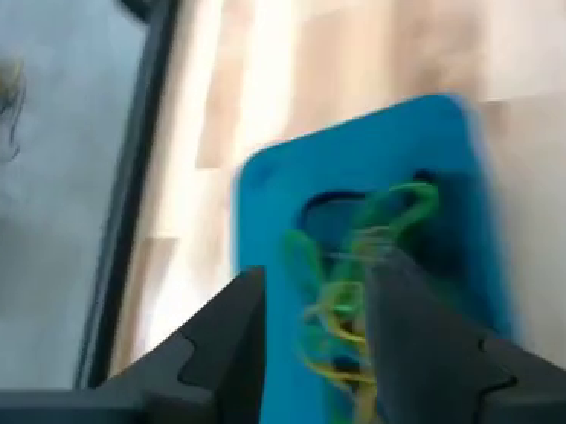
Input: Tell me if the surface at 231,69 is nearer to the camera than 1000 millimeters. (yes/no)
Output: Yes.
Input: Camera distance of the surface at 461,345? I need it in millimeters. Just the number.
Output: 71
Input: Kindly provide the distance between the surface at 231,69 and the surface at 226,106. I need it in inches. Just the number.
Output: 1.3
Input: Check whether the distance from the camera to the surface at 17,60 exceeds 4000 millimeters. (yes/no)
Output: No.
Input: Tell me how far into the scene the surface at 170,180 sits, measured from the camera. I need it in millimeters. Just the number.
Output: 404
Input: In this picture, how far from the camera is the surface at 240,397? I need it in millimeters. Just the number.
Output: 71
